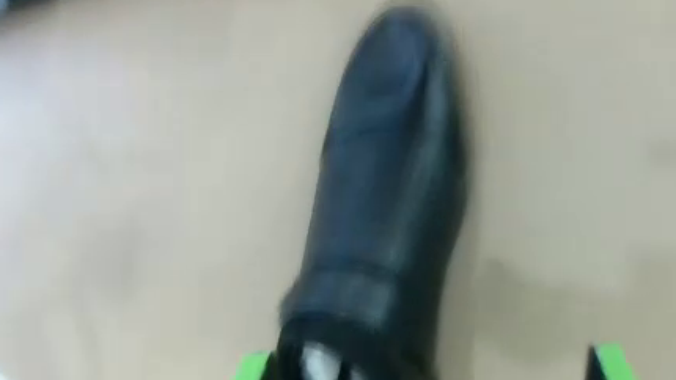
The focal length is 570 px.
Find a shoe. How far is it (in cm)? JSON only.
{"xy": [359, 311], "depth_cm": 24.1}
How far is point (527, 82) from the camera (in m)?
0.298
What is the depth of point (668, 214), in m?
0.277
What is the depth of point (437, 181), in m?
0.275
